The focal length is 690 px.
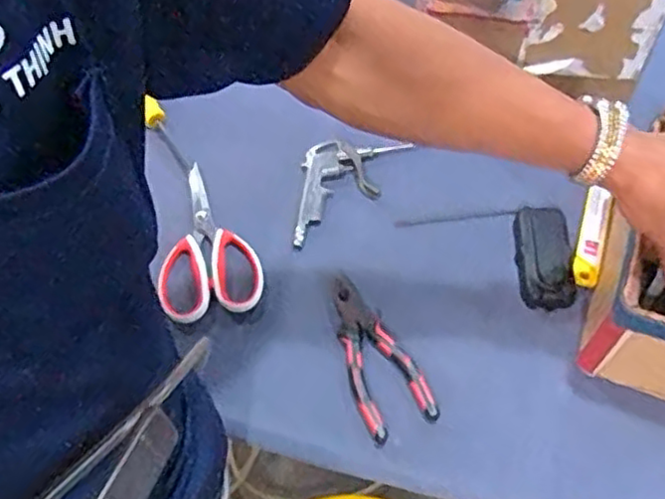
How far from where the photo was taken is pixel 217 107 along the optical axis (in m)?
0.797

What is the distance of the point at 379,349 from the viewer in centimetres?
63.0

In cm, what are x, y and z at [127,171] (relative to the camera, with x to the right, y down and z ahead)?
(-9.3, -3.5, 31.2)

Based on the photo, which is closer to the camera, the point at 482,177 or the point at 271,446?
the point at 271,446

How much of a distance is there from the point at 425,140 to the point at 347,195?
0.294 meters

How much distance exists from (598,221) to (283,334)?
1.089ft

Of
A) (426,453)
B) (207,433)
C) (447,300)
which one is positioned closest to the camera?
(207,433)

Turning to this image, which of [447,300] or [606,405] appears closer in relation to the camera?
[606,405]

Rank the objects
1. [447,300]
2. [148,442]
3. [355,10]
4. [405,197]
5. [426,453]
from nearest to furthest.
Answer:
[148,442]
[355,10]
[426,453]
[447,300]
[405,197]

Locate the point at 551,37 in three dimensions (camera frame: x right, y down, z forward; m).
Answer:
(0.222, -0.216, 0.696)

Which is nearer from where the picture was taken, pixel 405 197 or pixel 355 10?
pixel 355 10

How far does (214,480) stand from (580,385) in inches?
12.86

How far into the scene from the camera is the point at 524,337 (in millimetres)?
636

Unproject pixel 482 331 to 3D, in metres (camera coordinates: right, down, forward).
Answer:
(0.141, 0.077, 0.644)

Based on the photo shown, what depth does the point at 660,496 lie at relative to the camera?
21.45 inches

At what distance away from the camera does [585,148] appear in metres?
0.455

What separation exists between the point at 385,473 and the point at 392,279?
0.185 meters

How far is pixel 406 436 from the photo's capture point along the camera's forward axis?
1.937ft

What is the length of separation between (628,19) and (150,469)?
1.969ft

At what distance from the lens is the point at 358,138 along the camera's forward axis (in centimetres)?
76.6

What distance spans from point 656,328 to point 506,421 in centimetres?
14.9

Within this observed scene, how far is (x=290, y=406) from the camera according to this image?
0.612 m

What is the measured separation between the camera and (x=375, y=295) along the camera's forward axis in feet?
2.183
